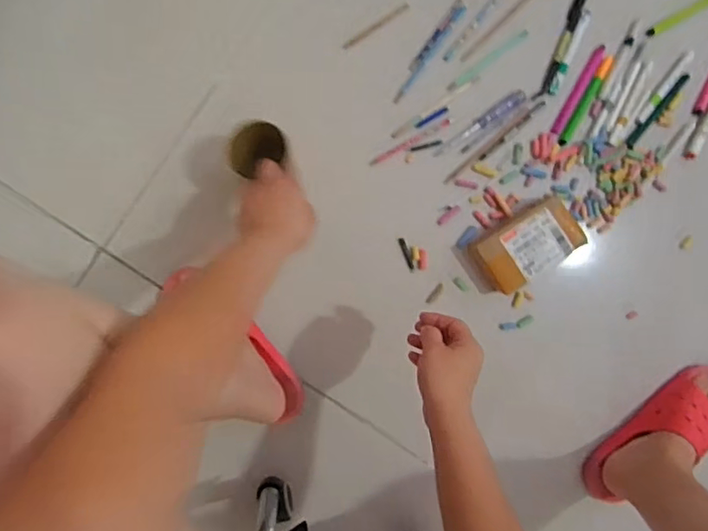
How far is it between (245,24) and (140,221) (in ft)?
1.03

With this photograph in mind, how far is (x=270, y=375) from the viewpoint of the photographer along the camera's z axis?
0.71m

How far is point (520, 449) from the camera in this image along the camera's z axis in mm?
831

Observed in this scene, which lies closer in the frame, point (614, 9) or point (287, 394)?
point (287, 394)

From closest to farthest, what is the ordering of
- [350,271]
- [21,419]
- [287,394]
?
[21,419]
[287,394]
[350,271]

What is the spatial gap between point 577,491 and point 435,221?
0.45m

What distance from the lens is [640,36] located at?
0.81 meters

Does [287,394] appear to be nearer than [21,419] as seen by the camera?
No

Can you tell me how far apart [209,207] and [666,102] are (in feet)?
2.24

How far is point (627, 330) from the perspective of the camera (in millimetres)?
863

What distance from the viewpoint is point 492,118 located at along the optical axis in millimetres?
792

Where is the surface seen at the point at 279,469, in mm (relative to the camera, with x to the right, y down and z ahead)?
(-105, 286, 780)

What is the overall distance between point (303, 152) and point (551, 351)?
0.46m

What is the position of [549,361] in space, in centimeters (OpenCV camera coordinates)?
(28.3, 14.0, 80.6)

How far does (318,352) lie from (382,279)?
0.454ft

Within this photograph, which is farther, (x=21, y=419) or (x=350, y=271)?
(x=350, y=271)

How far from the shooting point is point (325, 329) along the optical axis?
0.79 m

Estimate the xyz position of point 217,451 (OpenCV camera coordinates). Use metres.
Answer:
(-0.190, 0.260, 0.774)

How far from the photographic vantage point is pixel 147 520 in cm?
27.7

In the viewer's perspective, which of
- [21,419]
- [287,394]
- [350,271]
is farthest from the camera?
[350,271]

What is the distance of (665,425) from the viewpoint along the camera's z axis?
2.579ft

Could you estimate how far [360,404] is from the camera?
0.79m

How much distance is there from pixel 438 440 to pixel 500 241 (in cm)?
32.4
